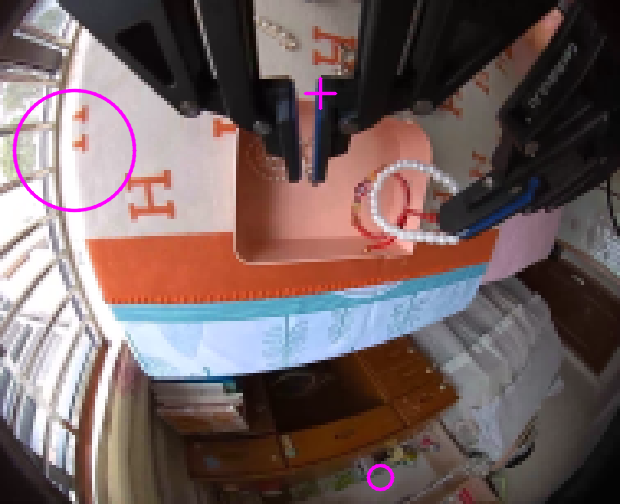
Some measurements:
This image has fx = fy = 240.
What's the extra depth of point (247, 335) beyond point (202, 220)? roughly 2.7 inches
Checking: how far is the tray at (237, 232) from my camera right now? roughly 6.8 inches
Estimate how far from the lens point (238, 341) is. roughly 10.6 inches
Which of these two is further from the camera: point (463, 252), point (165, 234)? point (463, 252)
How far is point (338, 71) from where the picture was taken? roughly 7.2 inches
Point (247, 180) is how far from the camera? roughly 7.6 inches
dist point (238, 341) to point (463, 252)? roughly 15.2 inches
